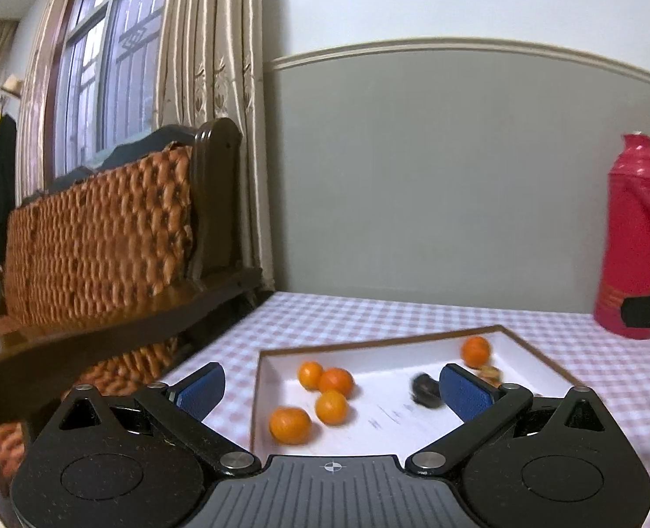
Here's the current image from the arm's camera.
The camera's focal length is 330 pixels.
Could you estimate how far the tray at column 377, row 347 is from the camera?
0.383 m
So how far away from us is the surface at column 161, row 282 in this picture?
0.597 m
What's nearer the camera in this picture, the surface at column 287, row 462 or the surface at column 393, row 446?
the surface at column 287, row 462
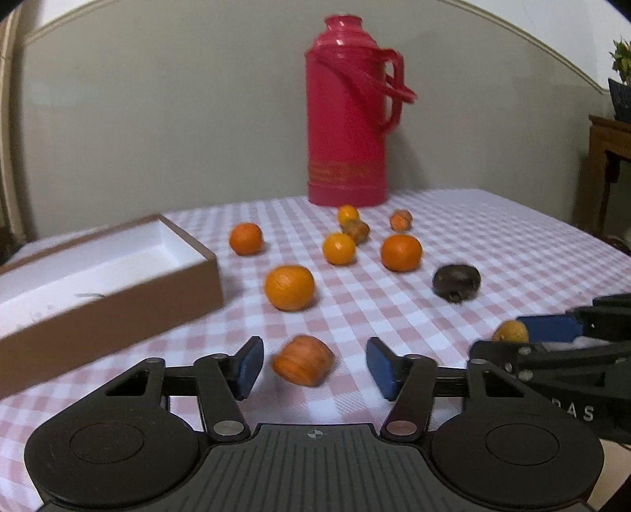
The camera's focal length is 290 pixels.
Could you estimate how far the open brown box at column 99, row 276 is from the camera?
0.287 m
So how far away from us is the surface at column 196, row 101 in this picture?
0.485 m
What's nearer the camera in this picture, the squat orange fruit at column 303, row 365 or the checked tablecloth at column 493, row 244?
the squat orange fruit
